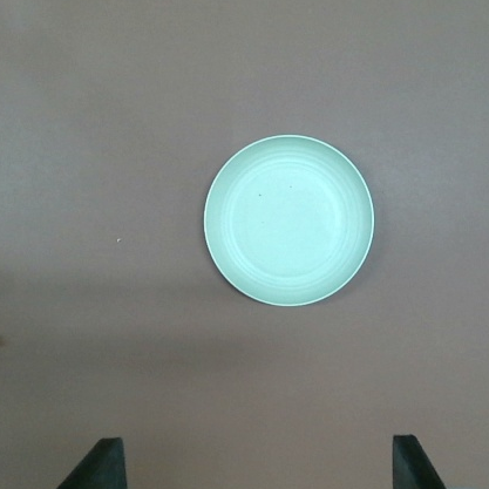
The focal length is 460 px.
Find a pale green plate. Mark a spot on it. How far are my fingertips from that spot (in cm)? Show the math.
Where the fingertips would meet: pixel (259, 444), depth ≈ 16.4 cm
Pale green plate: pixel (290, 216), depth ≈ 62.1 cm
Ahead = object depth - fingertip depth = 62.1 - 16.4 = 45.7 cm
Right of the fingertips ≈ 1.2 cm
Down from the fingertips ≈ -14.6 cm
Distance = sqrt(ahead^2 + right^2 + down^2) = sqrt(45.7^2 + 1.2^2 + (-14.6)^2) = 48.0 cm
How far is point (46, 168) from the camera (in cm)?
61.5
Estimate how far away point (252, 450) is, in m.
0.664
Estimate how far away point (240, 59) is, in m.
0.597
